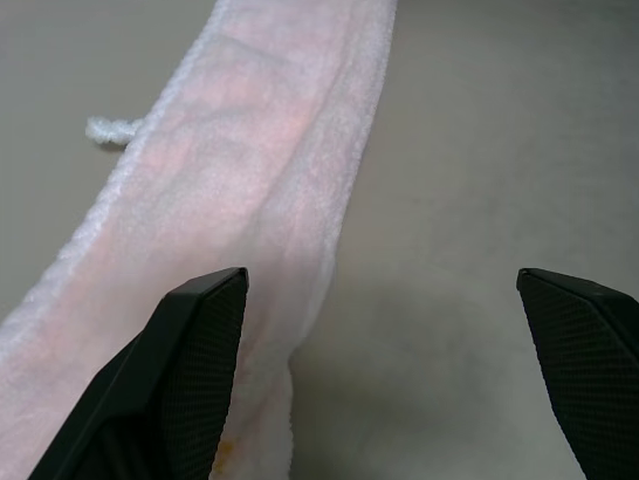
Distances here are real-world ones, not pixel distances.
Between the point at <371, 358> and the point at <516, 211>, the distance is 0.093 m.
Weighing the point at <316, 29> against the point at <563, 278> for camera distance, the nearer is the point at <563, 278>.
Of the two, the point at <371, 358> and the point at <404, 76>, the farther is the point at <404, 76>.
